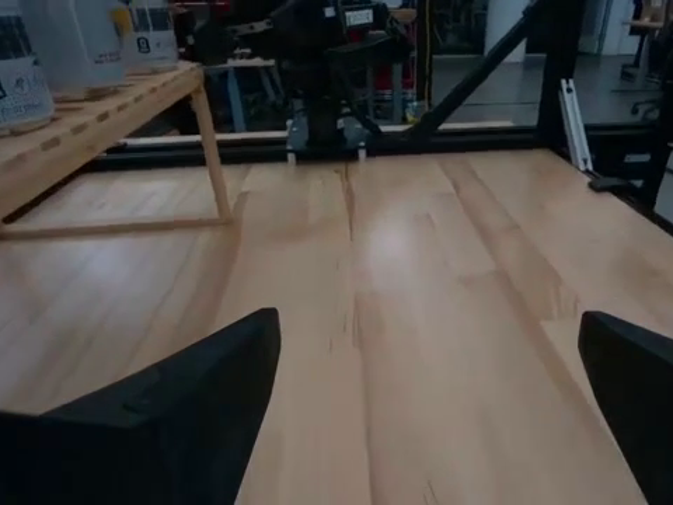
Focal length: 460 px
Operator: From the wrist camera, does the tall white can at [0, 98] show up left or right of the gripper?
Robot: left
Operator: Looking through the gripper camera, what's the vertical distance between the gripper's aim line and the tall white can at [0, 98]? Measure in millimetres.
Robot: 53 mm up
Operator: How far forward along the tool axis does the tall white can at [0, 98] sit relative to the gripper's fingertips? Measure in millimetres.
Robot: 110 mm
